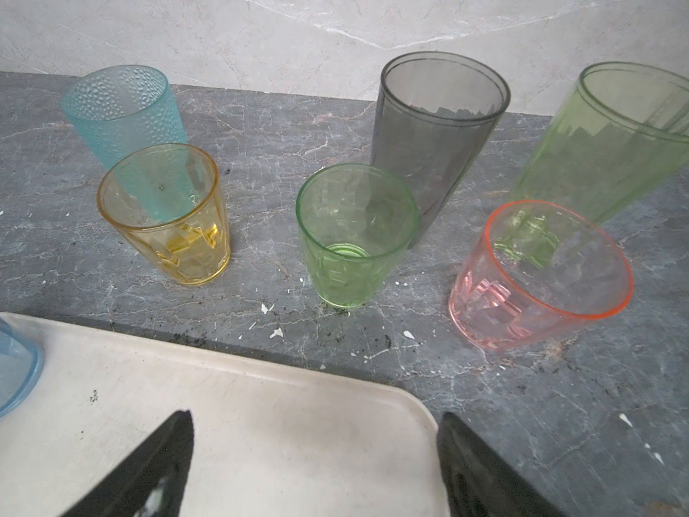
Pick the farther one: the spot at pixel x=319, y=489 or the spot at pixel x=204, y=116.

Farther: the spot at pixel x=204, y=116

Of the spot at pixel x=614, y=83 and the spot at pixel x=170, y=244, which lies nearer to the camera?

It looks like the spot at pixel x=170, y=244 is nearer.

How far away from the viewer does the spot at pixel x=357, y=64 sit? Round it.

Close to 43 cm.

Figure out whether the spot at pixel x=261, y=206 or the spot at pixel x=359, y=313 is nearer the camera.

It looks like the spot at pixel x=359, y=313 is nearer.

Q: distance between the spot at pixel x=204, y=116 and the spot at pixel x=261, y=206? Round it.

Approximately 19 cm.

